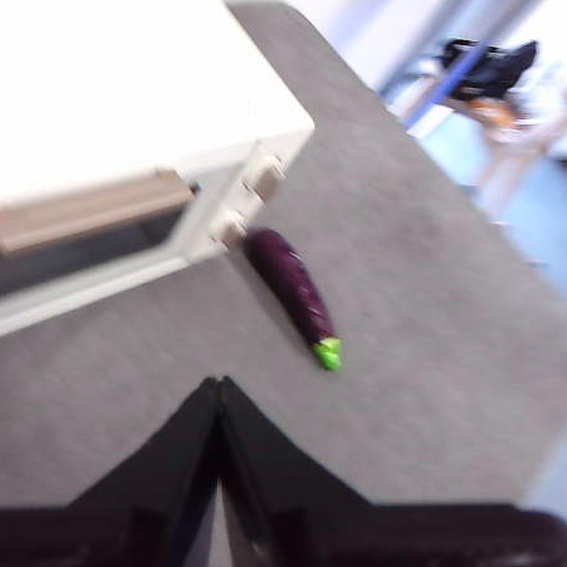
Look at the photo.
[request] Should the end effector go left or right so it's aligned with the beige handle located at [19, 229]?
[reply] left
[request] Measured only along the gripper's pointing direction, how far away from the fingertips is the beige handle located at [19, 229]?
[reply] 197 millimetres
